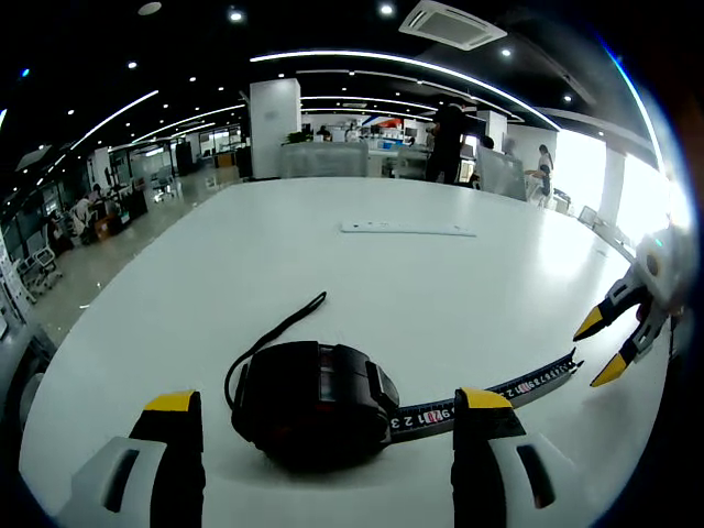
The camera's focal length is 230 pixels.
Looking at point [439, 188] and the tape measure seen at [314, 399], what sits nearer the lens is the tape measure seen at [314, 399].
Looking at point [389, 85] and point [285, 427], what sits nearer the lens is point [285, 427].
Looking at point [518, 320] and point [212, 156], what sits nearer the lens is point [518, 320].
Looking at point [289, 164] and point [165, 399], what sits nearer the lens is point [165, 399].
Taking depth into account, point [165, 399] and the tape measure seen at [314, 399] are 67 millimetres apart.
